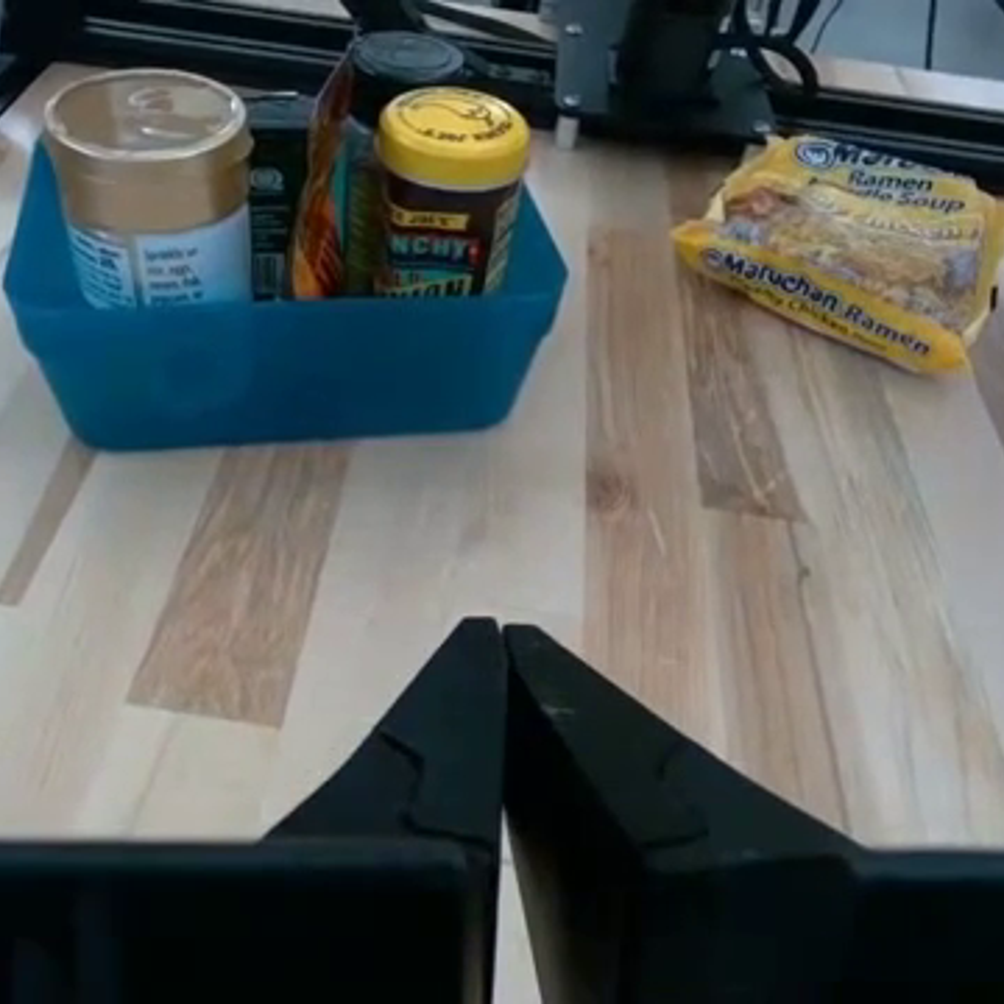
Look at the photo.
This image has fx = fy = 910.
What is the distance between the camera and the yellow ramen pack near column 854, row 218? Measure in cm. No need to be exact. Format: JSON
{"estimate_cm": 40}
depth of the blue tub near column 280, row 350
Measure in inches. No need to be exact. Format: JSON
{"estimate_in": 12}
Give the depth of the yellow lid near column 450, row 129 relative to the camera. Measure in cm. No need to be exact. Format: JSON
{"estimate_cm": 28}
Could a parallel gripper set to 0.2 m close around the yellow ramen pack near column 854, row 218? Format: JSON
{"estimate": true}
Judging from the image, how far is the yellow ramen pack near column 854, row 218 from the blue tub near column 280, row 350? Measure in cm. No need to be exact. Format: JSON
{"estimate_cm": 27}
